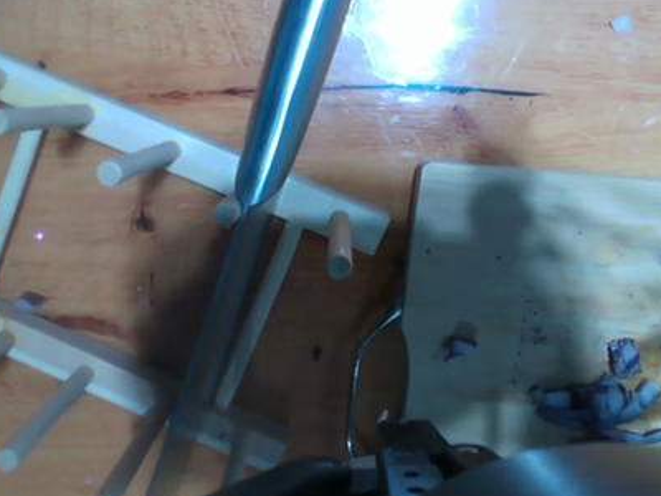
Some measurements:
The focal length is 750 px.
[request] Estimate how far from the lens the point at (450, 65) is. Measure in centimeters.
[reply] 35.2 centimeters.
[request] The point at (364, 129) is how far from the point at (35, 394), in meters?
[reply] 0.217 meters.
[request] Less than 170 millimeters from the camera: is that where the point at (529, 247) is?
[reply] Nope.
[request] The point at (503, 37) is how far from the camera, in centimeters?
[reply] 35.0 centimeters.
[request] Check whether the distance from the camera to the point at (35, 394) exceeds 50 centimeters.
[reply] Nope.
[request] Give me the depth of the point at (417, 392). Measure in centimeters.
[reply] 36.1 centimeters.
